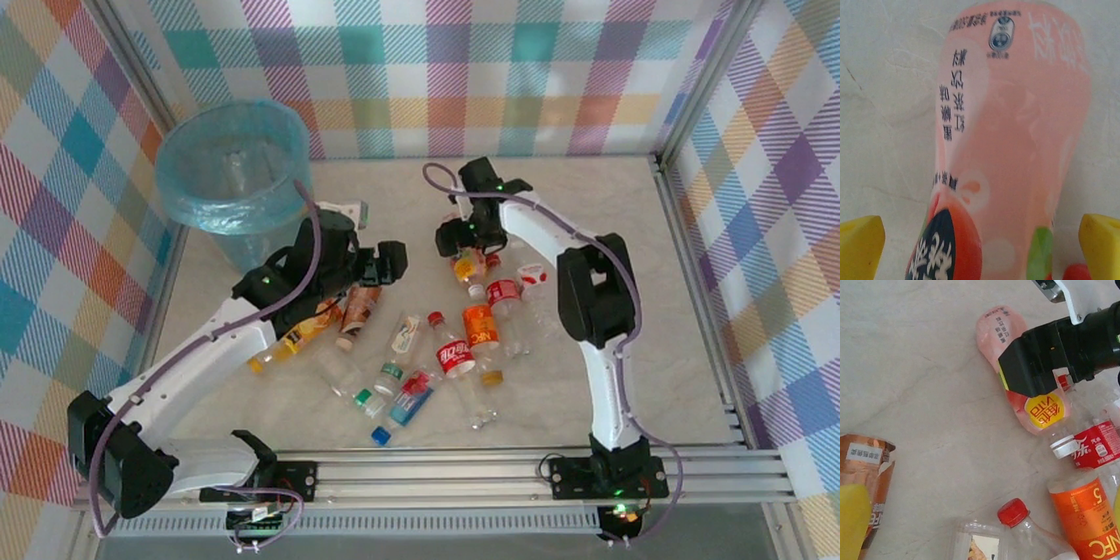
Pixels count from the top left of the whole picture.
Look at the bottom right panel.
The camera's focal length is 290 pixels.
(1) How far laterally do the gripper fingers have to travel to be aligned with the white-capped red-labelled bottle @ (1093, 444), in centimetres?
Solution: 12 centimetres right.
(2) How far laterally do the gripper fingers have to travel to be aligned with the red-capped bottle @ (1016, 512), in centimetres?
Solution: 3 centimetres right.
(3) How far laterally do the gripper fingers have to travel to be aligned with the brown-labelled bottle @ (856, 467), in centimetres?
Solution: 11 centimetres left.
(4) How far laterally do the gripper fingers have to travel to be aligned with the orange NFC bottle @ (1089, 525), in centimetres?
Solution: 10 centimetres right.
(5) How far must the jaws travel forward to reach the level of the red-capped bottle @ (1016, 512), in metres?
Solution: Roughly 0.14 metres.
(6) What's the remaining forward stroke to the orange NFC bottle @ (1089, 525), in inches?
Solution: Roughly 5 inches.
